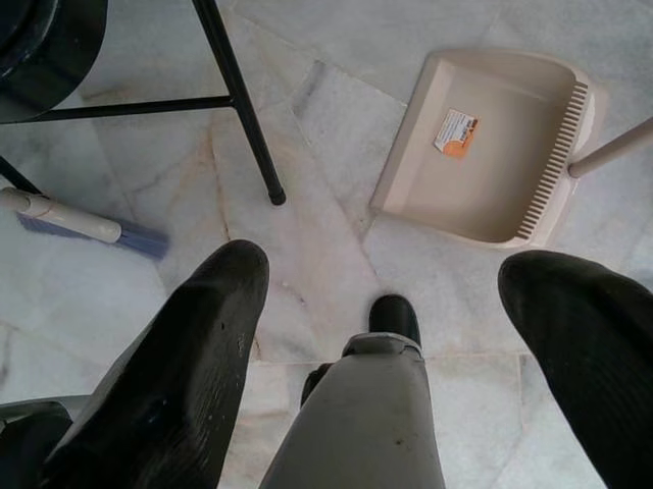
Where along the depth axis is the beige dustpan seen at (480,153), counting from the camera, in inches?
I'd say 23.5 inches.
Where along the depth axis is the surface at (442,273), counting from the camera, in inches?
I'd say 24.3 inches.
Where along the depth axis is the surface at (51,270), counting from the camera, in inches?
I'd say 28.1 inches.
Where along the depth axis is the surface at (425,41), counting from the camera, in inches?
I'd say 24.8 inches.
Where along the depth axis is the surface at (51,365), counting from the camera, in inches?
I'd say 28.0 inches.
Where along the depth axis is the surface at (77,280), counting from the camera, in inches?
I'd say 27.8 inches.
